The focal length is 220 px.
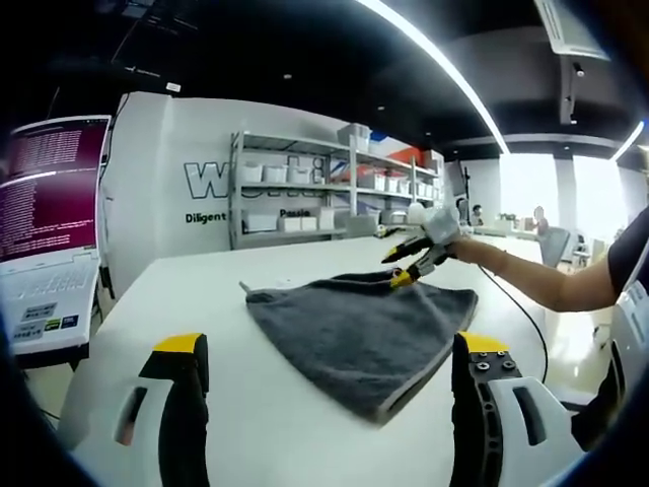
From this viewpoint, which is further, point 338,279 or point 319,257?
point 319,257

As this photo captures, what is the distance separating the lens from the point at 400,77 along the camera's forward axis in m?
2.16

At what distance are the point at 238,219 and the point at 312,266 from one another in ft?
5.21

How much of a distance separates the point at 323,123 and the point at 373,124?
1.08m

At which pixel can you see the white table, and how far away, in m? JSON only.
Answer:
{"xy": [192, 294], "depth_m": 0.430}

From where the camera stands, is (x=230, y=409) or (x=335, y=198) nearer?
(x=230, y=409)

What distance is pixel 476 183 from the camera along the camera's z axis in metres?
4.96

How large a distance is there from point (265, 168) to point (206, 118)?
1162 mm

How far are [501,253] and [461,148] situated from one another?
623.1cm

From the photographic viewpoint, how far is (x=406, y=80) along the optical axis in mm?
2218

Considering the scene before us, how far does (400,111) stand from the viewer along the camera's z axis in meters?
3.12

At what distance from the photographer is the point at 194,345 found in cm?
8.5

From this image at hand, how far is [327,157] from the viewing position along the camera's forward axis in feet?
10.79

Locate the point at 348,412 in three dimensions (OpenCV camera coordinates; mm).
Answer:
(18, 158, 154)

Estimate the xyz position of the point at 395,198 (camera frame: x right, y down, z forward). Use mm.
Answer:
(1368, -909, 4177)

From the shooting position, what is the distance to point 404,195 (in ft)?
11.98

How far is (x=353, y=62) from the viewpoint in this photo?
1.87m

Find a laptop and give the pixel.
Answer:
[51, 223]

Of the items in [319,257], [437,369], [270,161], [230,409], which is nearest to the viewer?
[230,409]
